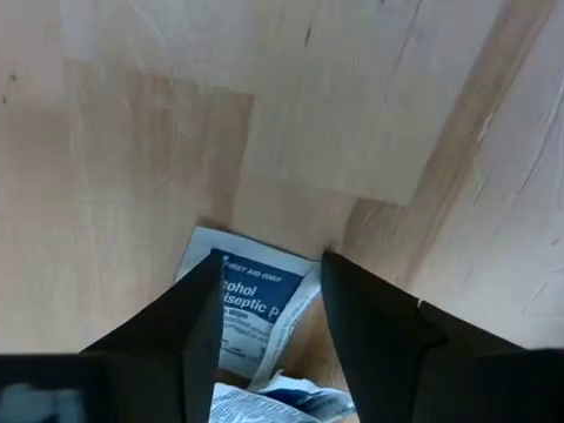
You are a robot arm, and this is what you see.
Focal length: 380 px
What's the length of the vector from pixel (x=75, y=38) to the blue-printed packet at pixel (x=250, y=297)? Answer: roughly 7.9 centimeters
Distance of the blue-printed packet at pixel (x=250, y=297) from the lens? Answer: The blue-printed packet at pixel (x=250, y=297) sits about 11.1 centimeters away.
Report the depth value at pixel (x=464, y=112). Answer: That's 8.7 centimeters.
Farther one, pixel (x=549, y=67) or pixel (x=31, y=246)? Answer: Pixel (x=31, y=246) lies farther out.
